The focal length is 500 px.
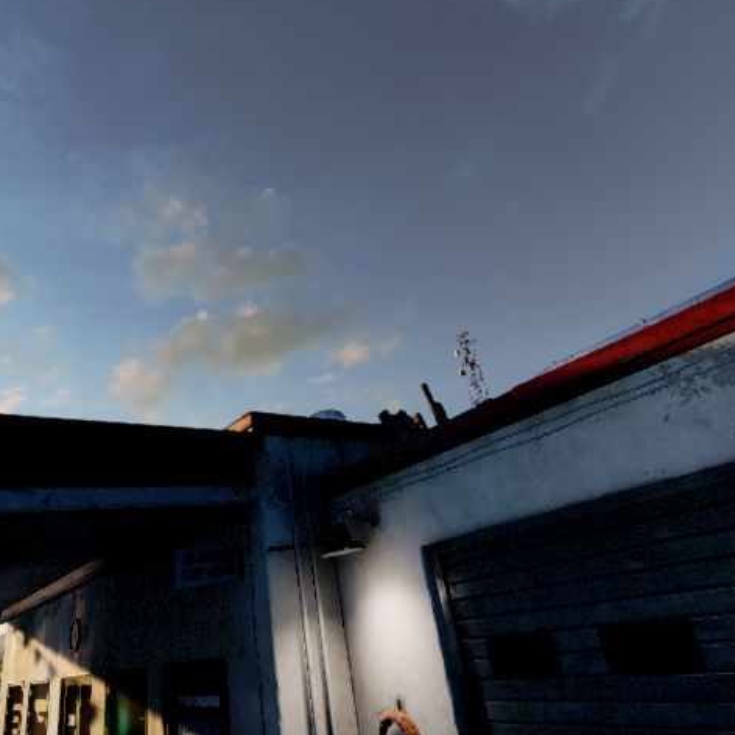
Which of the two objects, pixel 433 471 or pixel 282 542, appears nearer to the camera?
pixel 433 471

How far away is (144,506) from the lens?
4.76m

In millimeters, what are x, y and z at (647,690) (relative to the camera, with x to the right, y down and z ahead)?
(1995, 2310, 3391)

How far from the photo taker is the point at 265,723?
4867 millimetres

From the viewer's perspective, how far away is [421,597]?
4.81 m

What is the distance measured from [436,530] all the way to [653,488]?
2029mm

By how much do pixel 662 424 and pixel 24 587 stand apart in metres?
12.2

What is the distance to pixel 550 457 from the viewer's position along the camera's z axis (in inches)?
159

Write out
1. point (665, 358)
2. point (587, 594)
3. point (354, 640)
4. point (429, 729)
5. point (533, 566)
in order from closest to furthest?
point (665, 358)
point (587, 594)
point (533, 566)
point (429, 729)
point (354, 640)

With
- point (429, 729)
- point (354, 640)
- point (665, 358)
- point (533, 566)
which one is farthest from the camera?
point (354, 640)

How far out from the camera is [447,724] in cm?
436

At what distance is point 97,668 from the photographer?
850 cm

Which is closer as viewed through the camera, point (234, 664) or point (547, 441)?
point (547, 441)

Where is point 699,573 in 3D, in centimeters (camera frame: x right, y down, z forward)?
(229, 143, 327)

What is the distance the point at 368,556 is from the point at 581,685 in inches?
94.6

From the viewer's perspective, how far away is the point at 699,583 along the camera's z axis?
326 centimetres

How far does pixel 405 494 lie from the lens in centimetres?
517

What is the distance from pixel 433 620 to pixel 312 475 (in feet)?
7.08

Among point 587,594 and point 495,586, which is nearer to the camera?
point 587,594

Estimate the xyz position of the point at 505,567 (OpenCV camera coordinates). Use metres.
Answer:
(1.25, 1.81, 4.37)

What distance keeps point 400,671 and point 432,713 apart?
472 millimetres

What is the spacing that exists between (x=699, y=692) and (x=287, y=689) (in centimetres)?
359

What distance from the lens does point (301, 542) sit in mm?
5664
